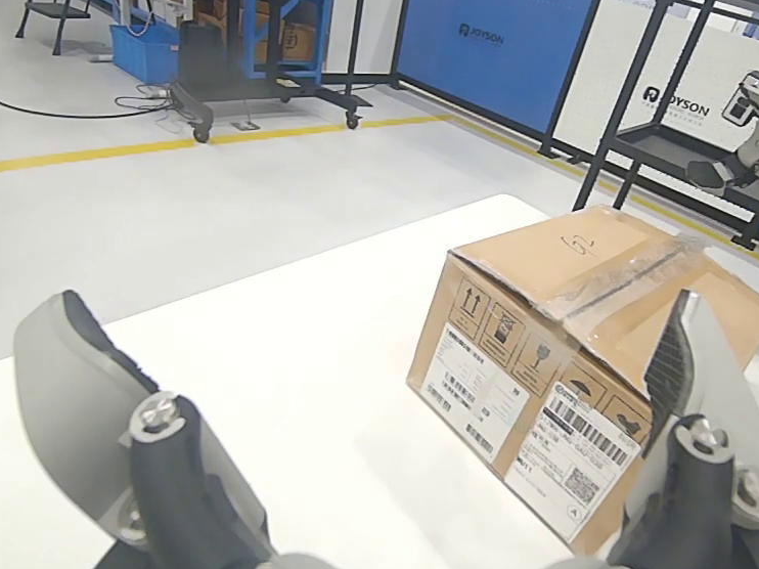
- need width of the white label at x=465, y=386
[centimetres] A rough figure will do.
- Approx. 10 centimetres.
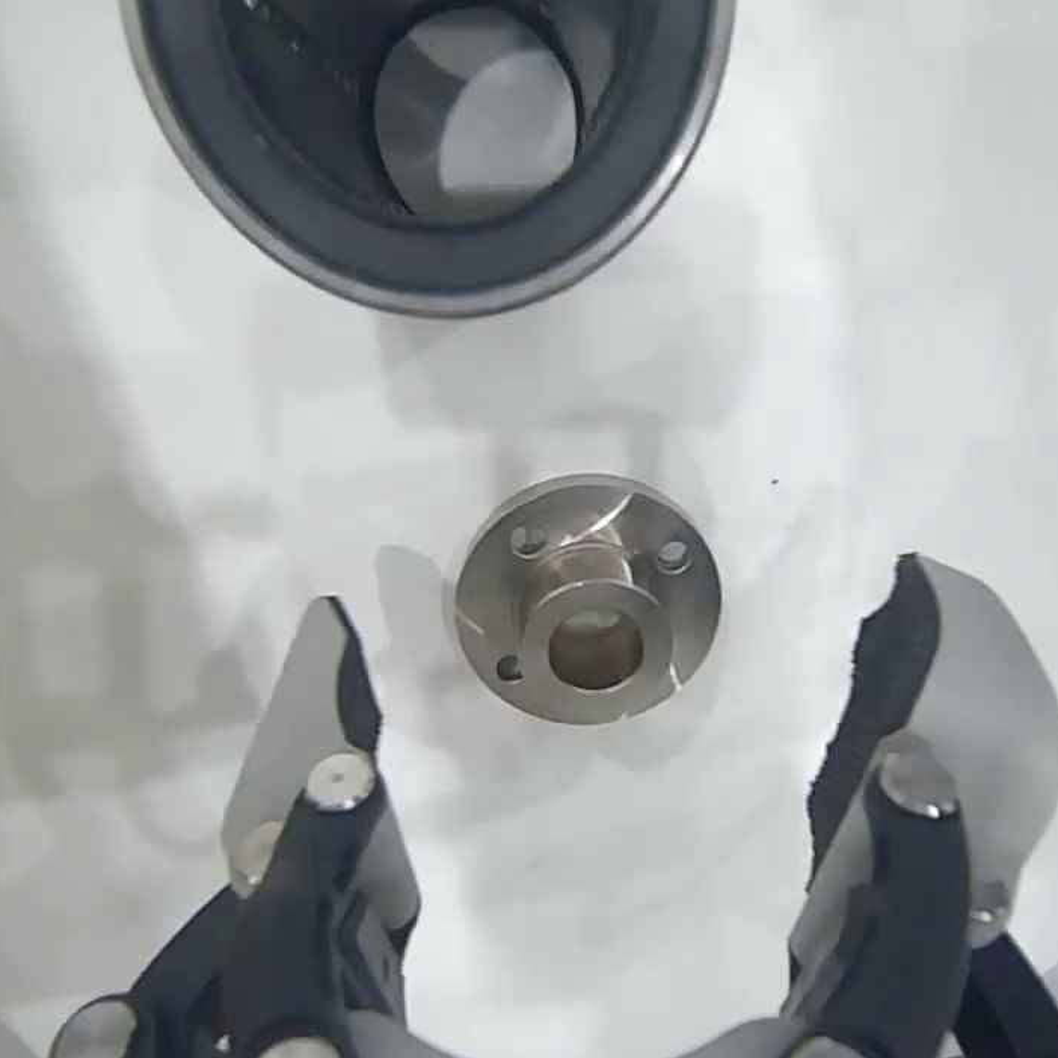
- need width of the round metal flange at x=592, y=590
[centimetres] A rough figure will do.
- Approx. 5 centimetres.
